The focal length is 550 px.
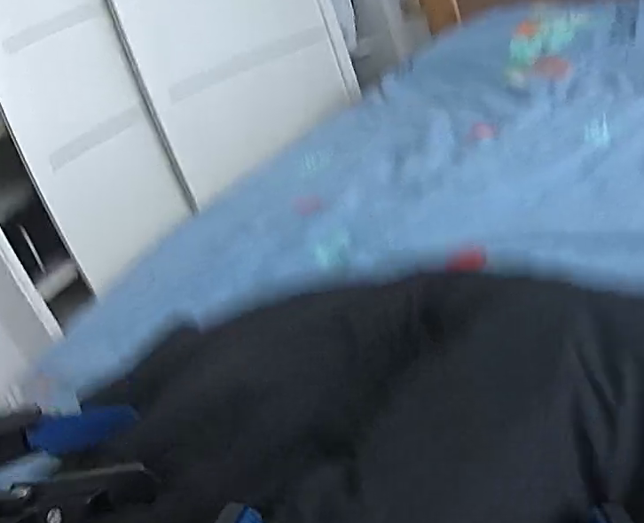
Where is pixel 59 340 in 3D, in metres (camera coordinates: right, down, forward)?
(-0.410, 0.102, 0.775)

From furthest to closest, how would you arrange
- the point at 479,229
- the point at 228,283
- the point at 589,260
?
1. the point at 228,283
2. the point at 479,229
3. the point at 589,260

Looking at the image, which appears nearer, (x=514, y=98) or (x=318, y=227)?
(x=318, y=227)

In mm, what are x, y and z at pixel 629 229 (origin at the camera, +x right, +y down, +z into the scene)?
(271, -39, 437)

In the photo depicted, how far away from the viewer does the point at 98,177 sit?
1.185 meters

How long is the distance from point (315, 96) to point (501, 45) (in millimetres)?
629

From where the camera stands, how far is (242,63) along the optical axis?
4.718ft

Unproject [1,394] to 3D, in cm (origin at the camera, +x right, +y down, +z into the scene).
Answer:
(-105.3, 36.0, 151.5)

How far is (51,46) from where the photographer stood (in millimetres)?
1068

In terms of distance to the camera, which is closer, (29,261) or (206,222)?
(206,222)

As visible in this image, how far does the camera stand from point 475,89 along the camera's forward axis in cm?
108.4

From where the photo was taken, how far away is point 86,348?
680 mm

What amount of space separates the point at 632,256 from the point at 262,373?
330mm

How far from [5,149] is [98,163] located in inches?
9.15

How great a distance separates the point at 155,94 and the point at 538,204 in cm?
102.0

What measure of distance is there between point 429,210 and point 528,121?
33.0cm

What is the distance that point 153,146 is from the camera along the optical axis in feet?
4.223

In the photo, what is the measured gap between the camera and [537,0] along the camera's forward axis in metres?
1.379

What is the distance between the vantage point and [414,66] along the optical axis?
134.3 cm

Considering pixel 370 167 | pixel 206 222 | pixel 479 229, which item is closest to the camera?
pixel 479 229

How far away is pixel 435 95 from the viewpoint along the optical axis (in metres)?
1.139

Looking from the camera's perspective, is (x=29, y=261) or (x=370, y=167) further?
(x=29, y=261)

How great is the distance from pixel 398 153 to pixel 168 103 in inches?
27.36
